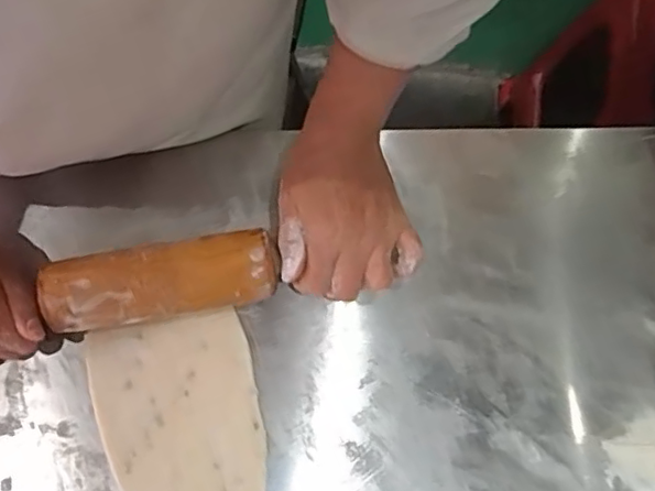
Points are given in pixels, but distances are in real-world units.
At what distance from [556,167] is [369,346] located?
219 millimetres

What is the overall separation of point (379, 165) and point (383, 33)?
10.7 centimetres

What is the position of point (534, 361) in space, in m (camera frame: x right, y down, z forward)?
(0.158, 0.091, 0.508)

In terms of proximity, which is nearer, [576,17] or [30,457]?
[30,457]

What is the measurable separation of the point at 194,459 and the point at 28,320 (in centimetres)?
15.7

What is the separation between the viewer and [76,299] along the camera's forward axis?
435mm

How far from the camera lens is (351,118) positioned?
18.07 inches

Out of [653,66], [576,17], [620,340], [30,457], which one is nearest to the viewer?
[30,457]

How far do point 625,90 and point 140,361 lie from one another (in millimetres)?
900

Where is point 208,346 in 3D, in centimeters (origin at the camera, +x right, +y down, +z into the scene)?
(-9.3, 7.8, 48.5)

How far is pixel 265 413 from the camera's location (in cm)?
47.5

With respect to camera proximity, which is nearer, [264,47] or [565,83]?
[264,47]

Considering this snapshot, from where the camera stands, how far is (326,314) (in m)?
0.497

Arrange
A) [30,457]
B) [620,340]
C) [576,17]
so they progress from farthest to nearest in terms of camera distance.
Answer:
[576,17], [620,340], [30,457]

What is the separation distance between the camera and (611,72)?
110.5 centimetres

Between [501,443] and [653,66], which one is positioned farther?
[653,66]

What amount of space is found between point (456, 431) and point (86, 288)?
29.2 centimetres

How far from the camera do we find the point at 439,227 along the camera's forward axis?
534 millimetres

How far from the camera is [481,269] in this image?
1.735 ft

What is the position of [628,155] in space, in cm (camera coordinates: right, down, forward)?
(25.0, -7.3, 57.8)

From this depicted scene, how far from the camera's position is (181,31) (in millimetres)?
369

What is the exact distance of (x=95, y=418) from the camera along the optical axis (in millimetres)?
462

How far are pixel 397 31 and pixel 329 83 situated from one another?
0.193ft
